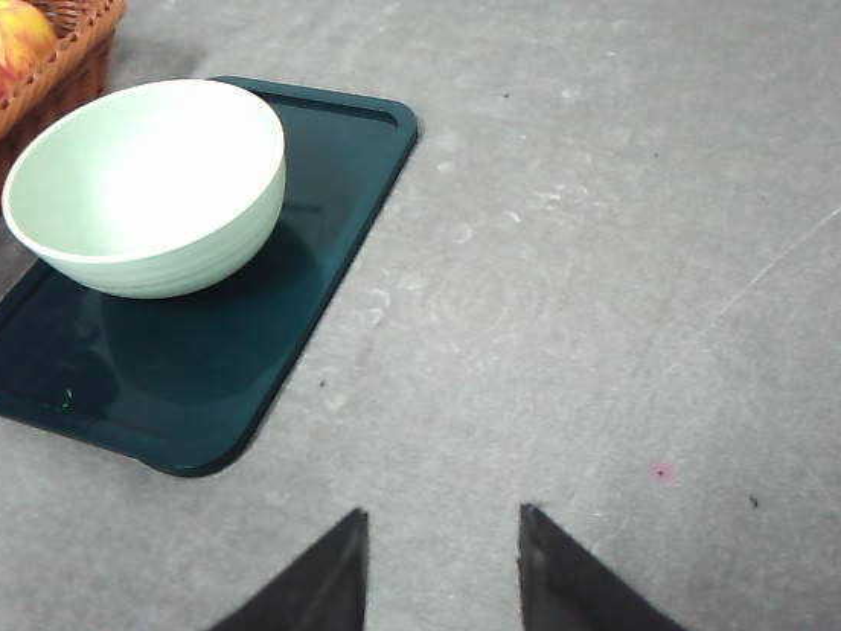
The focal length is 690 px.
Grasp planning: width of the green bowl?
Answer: The physical width of the green bowl comes out to 13.0 cm.
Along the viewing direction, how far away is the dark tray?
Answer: The depth of the dark tray is 36.2 cm.
